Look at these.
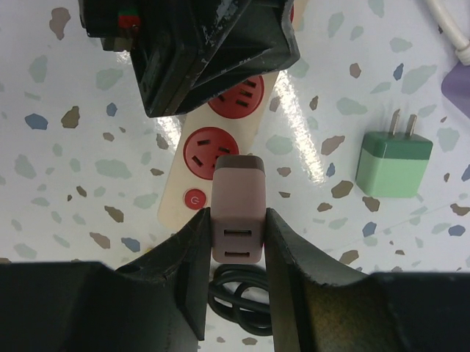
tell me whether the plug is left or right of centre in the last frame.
right

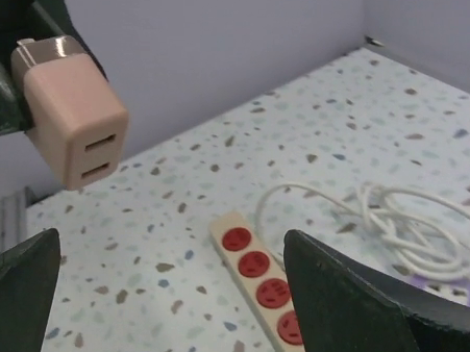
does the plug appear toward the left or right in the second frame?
left

